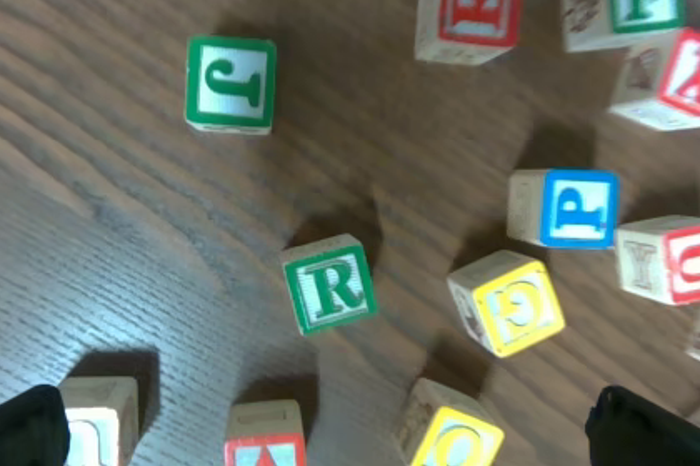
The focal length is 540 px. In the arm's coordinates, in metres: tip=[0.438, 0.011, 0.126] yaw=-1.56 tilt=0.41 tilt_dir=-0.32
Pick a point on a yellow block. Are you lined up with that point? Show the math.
Yellow block: at (505, 302)
Where the gripper would land: (277, 284)
Gap right in the picture ≈ 0.085 m
Gap up in the picture ≈ -0.002 m
Picture right, in the arm's axes = (cos(yaw), sin(yaw)) = (cos(-1.56), sin(-1.56)) = (0.011, -1.000)
Picture up, in the arm's axes = (-sin(yaw), cos(yaw)) = (1.000, 0.011)
Move = gap right × picture right + gap up × picture up = 0.085 × (0.011, -1.000) + (-0.002) × (1.000, 0.011) = (-0.001, -0.085) m
Target = tip + move = (0.438, 0.011) + (-0.001, -0.085) = (0.437, -0.074) m
Length of the move = √((-0.001)² + (-0.085)²) = 0.085 m
Lined up (within 0.02 m)? 0.085 ≥ 0.02, so no
